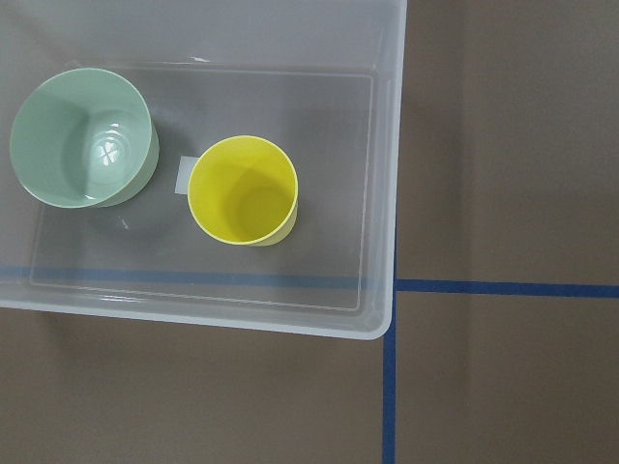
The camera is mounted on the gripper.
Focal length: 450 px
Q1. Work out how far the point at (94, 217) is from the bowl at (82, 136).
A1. Somewhere around 7.9cm.

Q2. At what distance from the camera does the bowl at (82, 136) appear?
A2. That's 41.6cm.

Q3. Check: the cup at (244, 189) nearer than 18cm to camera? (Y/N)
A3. N

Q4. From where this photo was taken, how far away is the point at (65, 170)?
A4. I'd estimate 41.2cm.

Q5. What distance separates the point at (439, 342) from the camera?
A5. 36.2cm from the camera.

